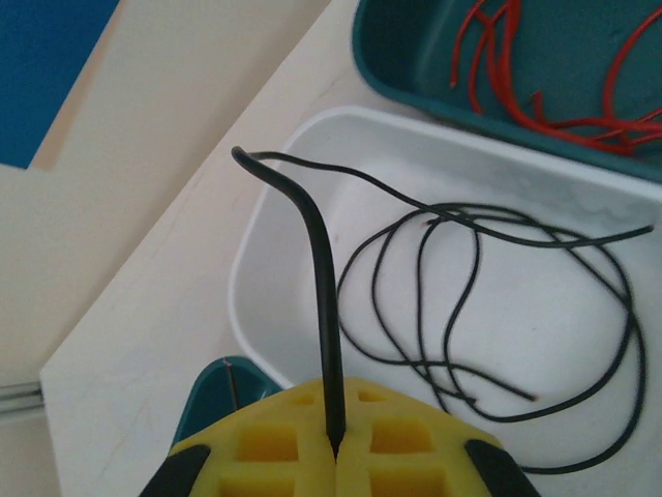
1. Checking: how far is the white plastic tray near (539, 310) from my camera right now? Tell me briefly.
The camera is separated from the white plastic tray near (539, 310) by 8.7 inches.
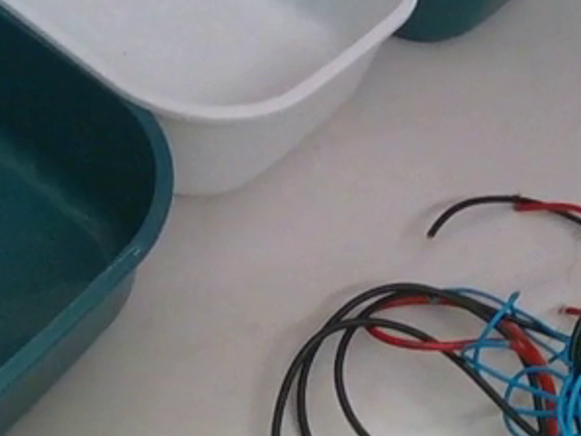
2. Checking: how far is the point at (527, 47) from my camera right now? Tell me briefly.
The camera is separated from the point at (527, 47) by 16.6 inches.
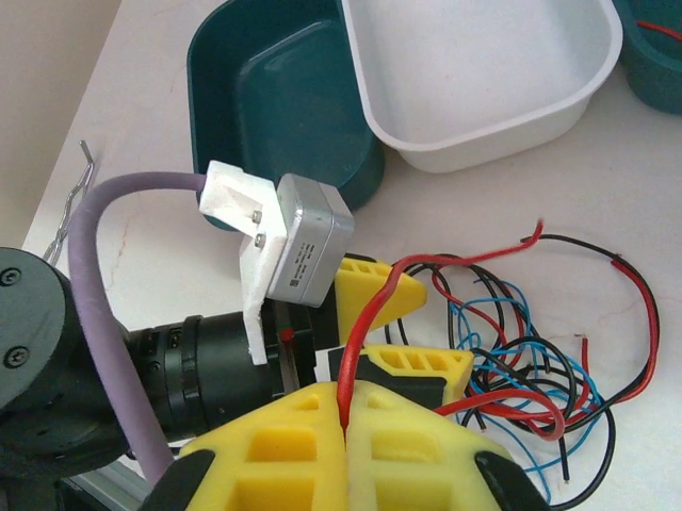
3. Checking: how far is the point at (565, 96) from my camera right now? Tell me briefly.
The camera is separated from the point at (565, 96) by 12.1 inches.
